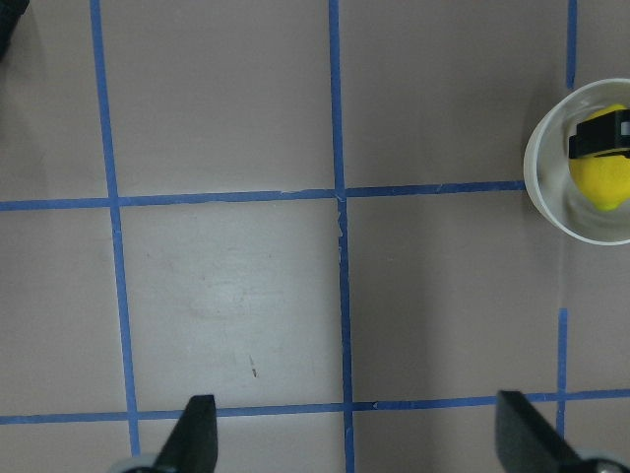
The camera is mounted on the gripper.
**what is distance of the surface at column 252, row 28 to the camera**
45.7 centimeters.

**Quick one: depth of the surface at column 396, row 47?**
46.2 centimeters.

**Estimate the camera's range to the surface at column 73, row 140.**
46.8 centimeters.

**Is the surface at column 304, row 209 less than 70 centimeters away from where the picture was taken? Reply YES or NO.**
YES.

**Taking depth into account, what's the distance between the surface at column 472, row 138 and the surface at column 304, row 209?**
18.9 centimeters.

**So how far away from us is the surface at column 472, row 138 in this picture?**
47.5 centimeters.

